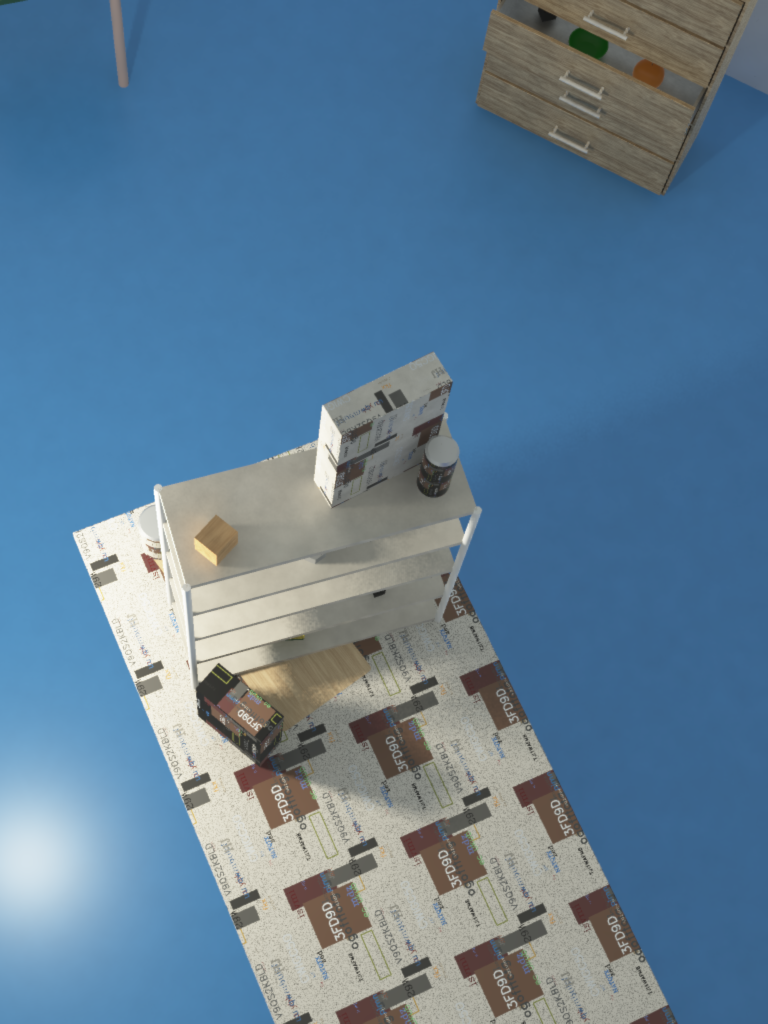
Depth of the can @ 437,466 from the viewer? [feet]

8.2

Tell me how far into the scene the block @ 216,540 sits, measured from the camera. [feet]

8.2

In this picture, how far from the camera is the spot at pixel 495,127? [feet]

15.0

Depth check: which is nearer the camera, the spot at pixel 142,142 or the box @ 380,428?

box @ 380,428

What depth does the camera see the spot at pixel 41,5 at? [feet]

15.1

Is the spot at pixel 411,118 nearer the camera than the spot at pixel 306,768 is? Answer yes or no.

no

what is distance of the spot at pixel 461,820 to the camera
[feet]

9.8

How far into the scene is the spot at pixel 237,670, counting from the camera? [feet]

10.0

